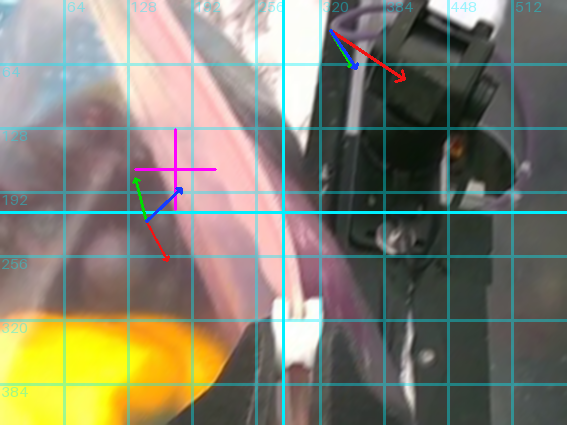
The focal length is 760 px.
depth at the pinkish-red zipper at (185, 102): 5.6 inches.
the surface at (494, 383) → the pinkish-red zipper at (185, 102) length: 17.3 inches.
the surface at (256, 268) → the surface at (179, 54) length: 1.6 inches.
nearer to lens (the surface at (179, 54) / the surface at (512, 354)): The surface at (179, 54).
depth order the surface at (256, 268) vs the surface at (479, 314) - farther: The surface at (479, 314).
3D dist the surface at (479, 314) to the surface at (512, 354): 1.5 inches.
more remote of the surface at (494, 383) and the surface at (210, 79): The surface at (494, 383).
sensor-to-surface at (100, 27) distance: 6.2 inches.
